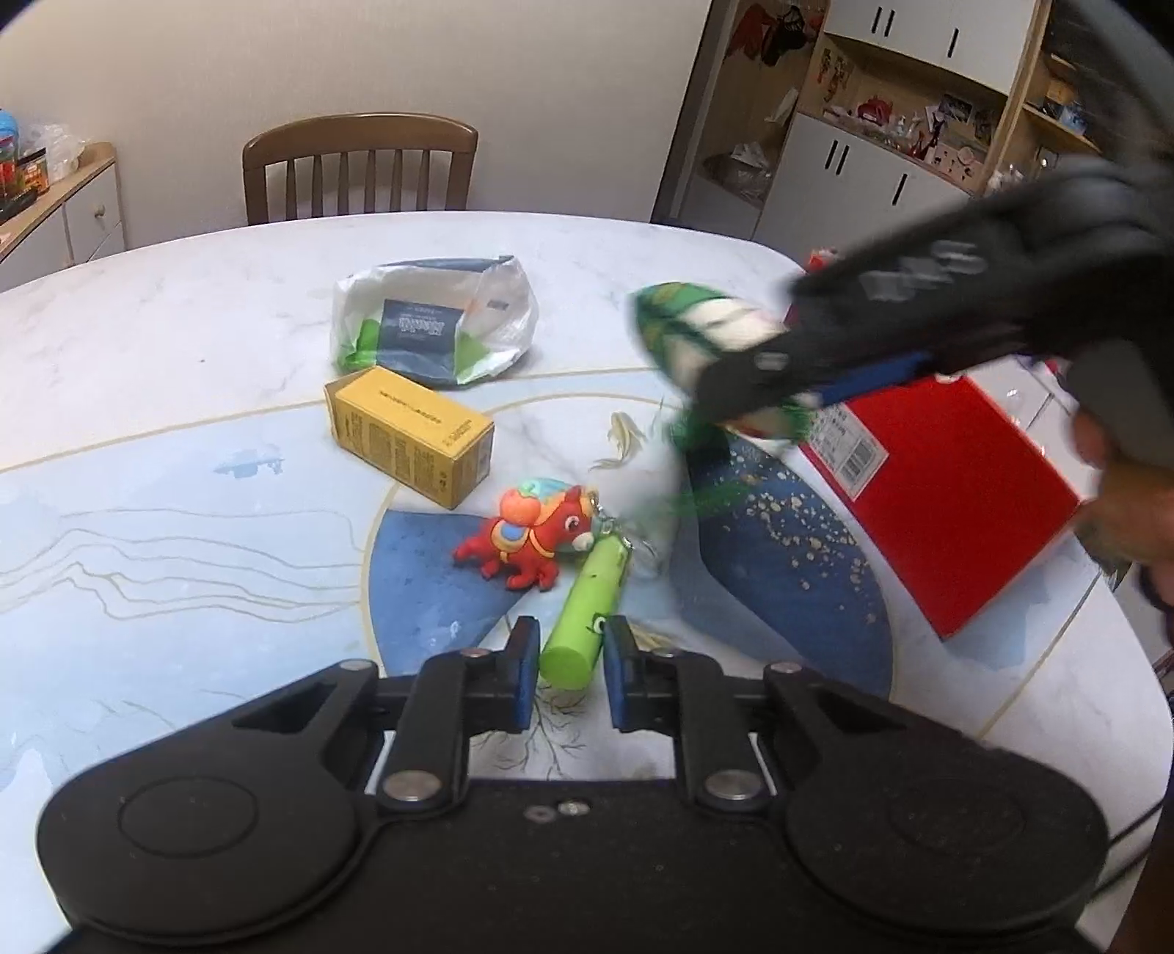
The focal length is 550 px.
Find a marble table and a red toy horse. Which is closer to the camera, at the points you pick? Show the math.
Marble table: pixel (184, 309), depth: about 30.5 cm
Red toy horse: pixel (525, 540), depth: about 20.4 cm
Depths: 20.4 < 30.5
Answer: red toy horse
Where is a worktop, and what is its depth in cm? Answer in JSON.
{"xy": [184, 353], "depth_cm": 27.4}
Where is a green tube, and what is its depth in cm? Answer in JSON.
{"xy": [591, 613], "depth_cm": 16.0}
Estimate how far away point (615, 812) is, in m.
0.056
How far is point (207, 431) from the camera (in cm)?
23.5
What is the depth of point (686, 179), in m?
2.724
